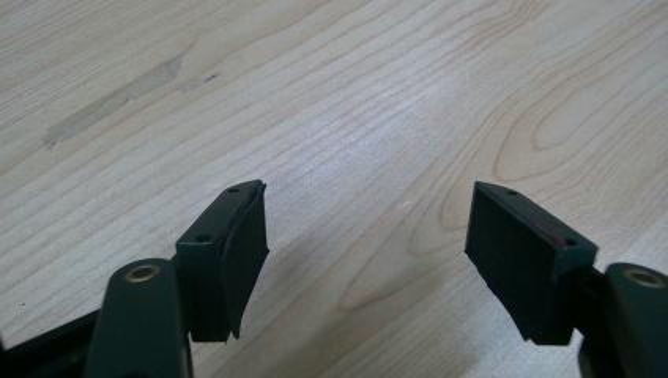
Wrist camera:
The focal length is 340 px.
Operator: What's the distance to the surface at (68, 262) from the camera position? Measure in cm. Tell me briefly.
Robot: The camera is 11.7 cm from the surface at (68, 262).
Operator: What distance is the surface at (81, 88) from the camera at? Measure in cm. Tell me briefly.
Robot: Roughly 14.3 cm.
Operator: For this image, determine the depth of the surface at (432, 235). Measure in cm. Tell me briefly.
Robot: I'd estimate 12.1 cm.
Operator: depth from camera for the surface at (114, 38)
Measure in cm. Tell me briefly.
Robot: It's 15.2 cm away.
